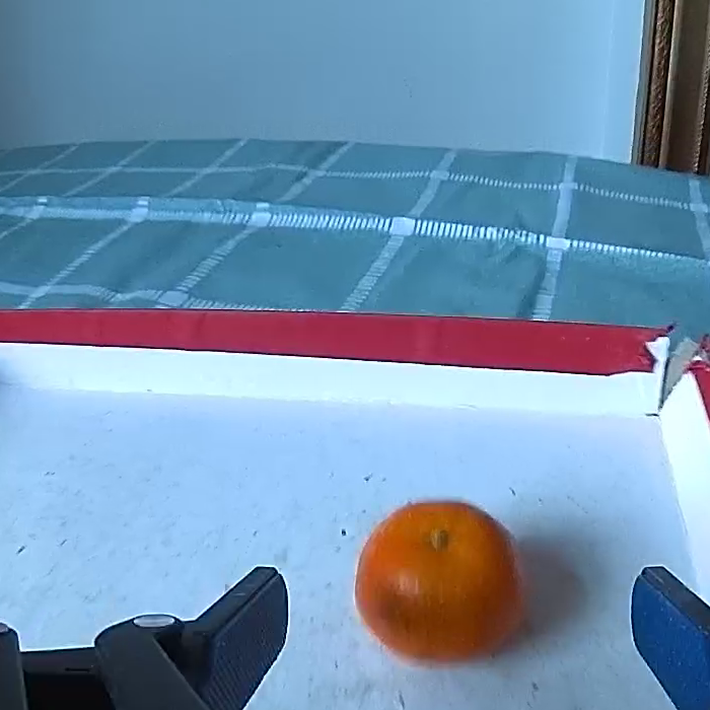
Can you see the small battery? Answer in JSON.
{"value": false}

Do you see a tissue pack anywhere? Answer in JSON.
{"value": false}

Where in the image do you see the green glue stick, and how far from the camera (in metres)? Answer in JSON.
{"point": null, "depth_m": null}

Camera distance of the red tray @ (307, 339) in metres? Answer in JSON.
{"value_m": 0.269}

